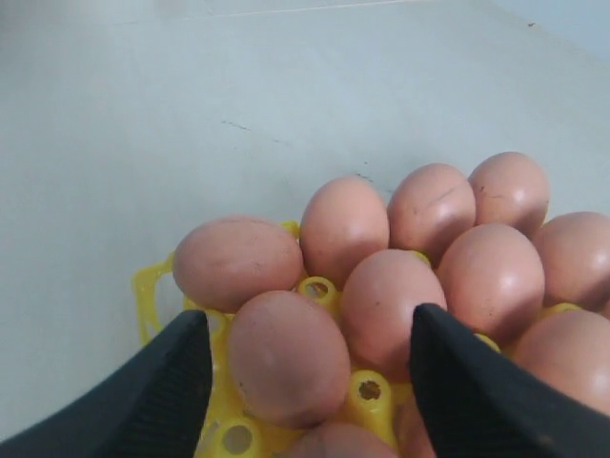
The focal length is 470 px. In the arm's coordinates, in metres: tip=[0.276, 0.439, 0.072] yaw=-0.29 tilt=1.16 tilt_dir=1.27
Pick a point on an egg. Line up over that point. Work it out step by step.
Egg: at (286, 358)
Spot straight below the gripper: (302, 416)
Error right in the picture ≈ -0.006 m
Error up in the picture ≈ 0.016 m
Picture right, in the arm's axes = (cos(yaw), sin(yaw)) = (cos(-0.29), sin(-0.29)) = (0.958, -0.286)
Picture up, in the arm's axes = (-sin(yaw), cos(yaw)) = (0.286, 0.958)
Move = error right × picture right + error up × picture up = -0.006 × (0.958, -0.286) + 0.016 × (0.286, 0.958) = (-0.001, 0.017) m
Goal = tip + move = (0.276, 0.439) + (-0.001, 0.017) = (0.275, 0.456) m
Distance to move = √((-0.001)² + 0.017²) = 0.017 m
Lined up already (within 0.02 m)? 0.017 < 0.02, so yes
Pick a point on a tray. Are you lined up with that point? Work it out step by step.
Tray: at (153, 286)
Spot straight below the gripper: (302, 416)
Error right in the picture ≈ -0.068 m
Error up in the picture ≈ 0.070 m
Picture right, in the arm's axes = (cos(yaw), sin(yaw)) = (cos(-0.29), sin(-0.29)) = (0.958, -0.286)
Picture up, in the arm's axes = (-sin(yaw), cos(yaw)) = (0.286, 0.958)
Move = error right × picture right + error up × picture up = -0.068 × (0.958, -0.286) + 0.070 × (0.286, 0.958) = (-0.045, 0.087) m
Goal = tip + move = (0.276, 0.439) + (-0.045, 0.087) = (0.231, 0.526) m
Distance to move = √((-0.045)² + 0.087²) = 0.098 m
Lined up (within 0.02 m)? 0.098 ≥ 0.02, so no
